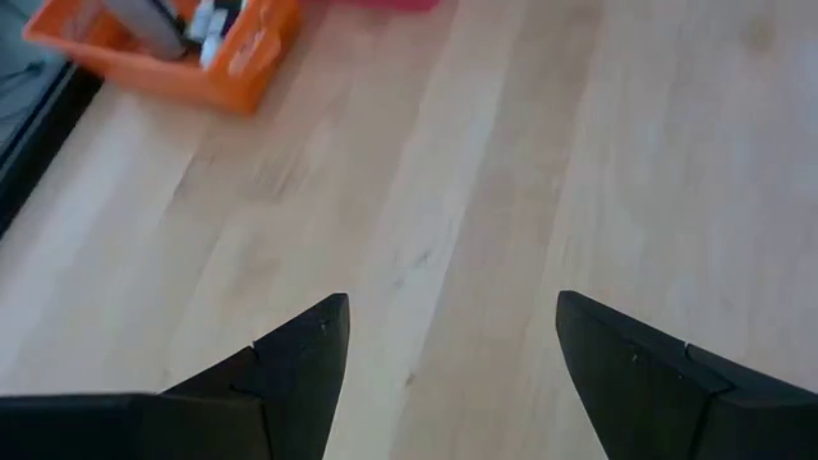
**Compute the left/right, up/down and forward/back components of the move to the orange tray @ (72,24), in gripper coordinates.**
24.2 centimeters left, 9.4 centimeters up, 21.3 centimeters forward.

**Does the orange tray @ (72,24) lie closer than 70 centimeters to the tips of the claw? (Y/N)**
Y.

